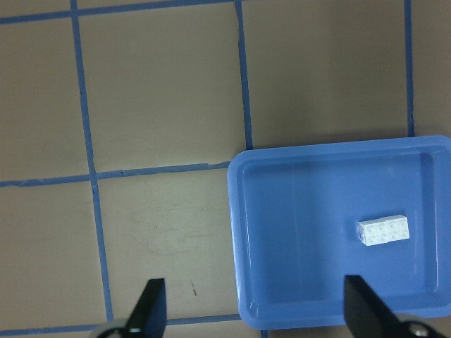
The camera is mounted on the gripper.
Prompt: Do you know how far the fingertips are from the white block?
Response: Around 38.8 centimeters.

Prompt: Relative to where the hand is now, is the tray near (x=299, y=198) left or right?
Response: Right.

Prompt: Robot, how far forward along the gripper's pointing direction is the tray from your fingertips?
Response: Around 33.2 centimeters.

